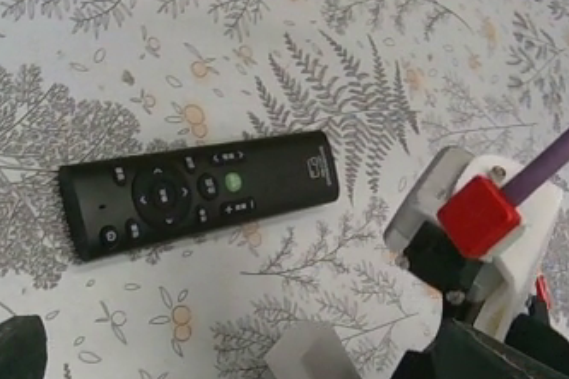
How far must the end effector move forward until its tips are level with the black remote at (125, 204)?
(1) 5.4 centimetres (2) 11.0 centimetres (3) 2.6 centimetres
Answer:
2
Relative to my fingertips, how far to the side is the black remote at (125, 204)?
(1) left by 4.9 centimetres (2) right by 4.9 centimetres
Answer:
1
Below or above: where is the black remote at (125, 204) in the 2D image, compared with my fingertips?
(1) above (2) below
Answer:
1
